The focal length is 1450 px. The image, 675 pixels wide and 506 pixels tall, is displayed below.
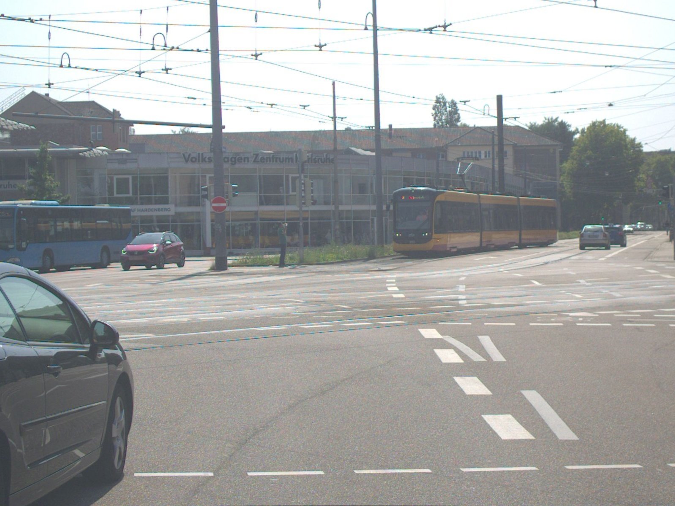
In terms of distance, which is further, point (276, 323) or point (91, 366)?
point (276, 323)

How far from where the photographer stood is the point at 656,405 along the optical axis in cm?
1295

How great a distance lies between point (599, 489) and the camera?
8744 millimetres

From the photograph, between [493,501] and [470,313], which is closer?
[493,501]

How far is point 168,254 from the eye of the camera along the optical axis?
59.8m

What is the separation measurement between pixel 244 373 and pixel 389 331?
535 centimetres

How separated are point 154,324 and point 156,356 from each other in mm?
5898

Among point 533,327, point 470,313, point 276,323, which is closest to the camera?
point 533,327

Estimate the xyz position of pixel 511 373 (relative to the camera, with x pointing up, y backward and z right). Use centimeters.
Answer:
(-130, -1568, 188)

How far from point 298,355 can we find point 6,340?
10.9 m

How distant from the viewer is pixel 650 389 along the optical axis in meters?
14.3

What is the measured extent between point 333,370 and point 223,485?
6949mm

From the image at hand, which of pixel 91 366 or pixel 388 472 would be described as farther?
pixel 388 472

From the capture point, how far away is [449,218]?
69.7 metres

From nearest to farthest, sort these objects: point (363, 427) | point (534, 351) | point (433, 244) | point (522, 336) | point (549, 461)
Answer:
point (549, 461) → point (363, 427) → point (534, 351) → point (522, 336) → point (433, 244)

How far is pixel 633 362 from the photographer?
1694 cm

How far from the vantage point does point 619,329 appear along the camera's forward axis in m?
21.1

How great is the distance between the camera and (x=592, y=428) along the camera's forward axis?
11604mm

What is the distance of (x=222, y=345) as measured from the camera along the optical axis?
18.5 metres

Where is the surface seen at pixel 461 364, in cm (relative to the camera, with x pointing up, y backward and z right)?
(-127, -1663, 143)

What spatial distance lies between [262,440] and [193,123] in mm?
43522

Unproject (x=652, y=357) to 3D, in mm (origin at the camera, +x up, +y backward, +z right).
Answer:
(-1251, -17390, 3786)

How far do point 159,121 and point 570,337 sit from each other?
119 feet
